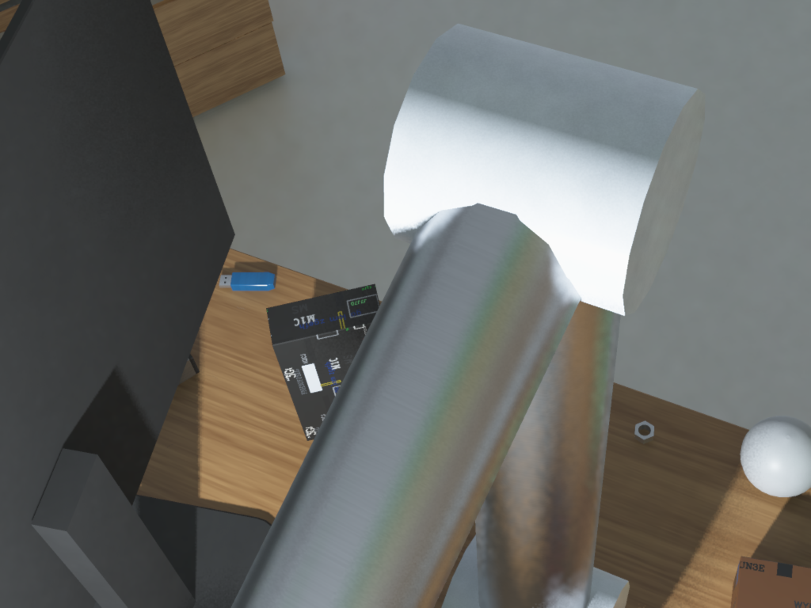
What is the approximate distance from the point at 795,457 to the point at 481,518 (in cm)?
37.3

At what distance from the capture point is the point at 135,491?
3.260ft

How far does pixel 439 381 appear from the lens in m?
0.515

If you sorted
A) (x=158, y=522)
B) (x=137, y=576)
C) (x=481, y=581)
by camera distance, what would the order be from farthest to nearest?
(x=158, y=522) → (x=137, y=576) → (x=481, y=581)

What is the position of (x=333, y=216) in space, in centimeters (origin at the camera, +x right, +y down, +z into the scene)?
(-12.9, -15.6, 232.3)

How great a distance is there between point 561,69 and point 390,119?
1922 mm

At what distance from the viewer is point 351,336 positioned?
1.037 m

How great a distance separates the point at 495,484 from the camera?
721 millimetres

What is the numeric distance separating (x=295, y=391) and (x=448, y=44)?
23.05 inches

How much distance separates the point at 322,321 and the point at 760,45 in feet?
5.442

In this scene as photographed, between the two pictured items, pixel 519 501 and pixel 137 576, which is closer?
pixel 519 501

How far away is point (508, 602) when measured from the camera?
82.7 cm

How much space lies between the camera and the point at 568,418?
654 millimetres

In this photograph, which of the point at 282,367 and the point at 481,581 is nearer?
the point at 481,581

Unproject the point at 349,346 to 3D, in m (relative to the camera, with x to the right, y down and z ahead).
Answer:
(-0.045, 0.034, 1.048)

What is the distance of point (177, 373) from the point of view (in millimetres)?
1042

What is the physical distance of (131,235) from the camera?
92.1cm
